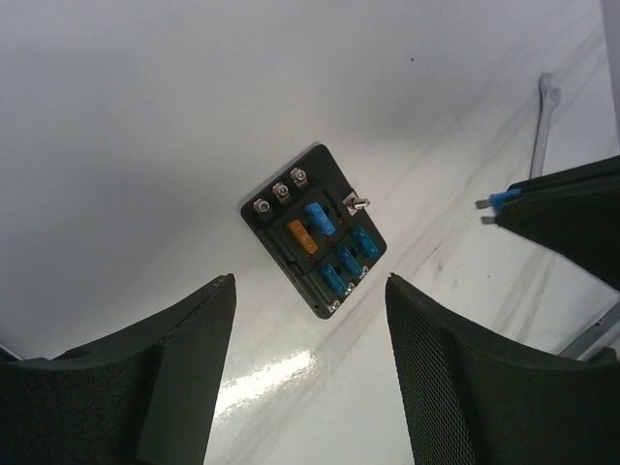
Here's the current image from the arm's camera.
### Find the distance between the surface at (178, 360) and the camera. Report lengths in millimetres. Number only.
90

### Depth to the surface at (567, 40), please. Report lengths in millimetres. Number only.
437

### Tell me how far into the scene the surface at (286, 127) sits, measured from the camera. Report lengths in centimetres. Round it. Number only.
22

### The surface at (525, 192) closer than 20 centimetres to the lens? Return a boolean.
True

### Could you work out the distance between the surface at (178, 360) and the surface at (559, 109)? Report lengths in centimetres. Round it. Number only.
48

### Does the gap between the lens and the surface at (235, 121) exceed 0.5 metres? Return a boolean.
False

